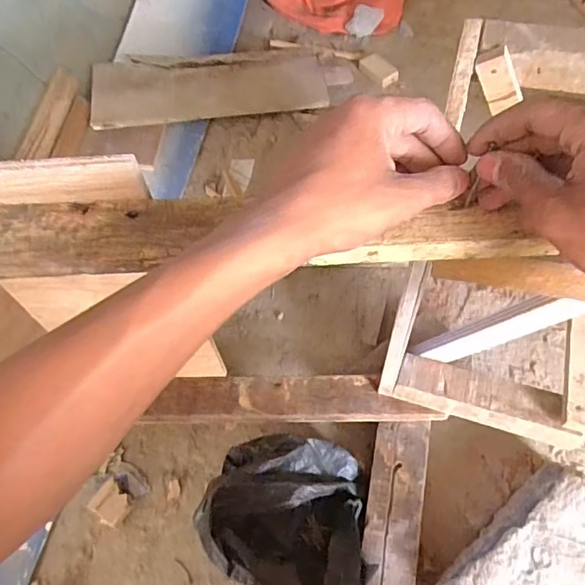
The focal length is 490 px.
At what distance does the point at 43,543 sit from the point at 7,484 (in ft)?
1.475

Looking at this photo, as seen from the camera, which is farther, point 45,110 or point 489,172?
point 45,110

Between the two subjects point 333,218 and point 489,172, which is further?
point 489,172

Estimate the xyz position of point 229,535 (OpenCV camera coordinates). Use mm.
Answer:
(-60, 232, 472)

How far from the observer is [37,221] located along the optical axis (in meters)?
0.329

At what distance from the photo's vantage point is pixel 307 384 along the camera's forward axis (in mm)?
587

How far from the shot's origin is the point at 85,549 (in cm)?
56.8

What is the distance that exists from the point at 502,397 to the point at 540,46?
0.343m

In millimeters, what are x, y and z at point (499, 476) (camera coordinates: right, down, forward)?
(242, 215, 578)

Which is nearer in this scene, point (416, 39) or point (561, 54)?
point (561, 54)

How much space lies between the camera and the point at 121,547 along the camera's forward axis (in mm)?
563

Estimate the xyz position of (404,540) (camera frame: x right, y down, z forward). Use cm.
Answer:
(11.8, 26.0, 51.8)

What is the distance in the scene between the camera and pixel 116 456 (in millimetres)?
614

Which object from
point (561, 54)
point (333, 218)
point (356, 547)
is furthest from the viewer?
point (356, 547)

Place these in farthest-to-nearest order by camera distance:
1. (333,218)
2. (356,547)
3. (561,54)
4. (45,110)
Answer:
(45,110)
(356,547)
(561,54)
(333,218)

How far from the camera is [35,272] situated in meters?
0.321

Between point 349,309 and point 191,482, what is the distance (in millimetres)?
308

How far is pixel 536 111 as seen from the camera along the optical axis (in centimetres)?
25.4

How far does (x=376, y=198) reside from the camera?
0.837ft

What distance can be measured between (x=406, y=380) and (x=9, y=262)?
0.402 meters

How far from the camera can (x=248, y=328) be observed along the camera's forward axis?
27.62 inches

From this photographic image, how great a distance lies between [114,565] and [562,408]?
1.694 feet

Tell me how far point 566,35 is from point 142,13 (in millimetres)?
842
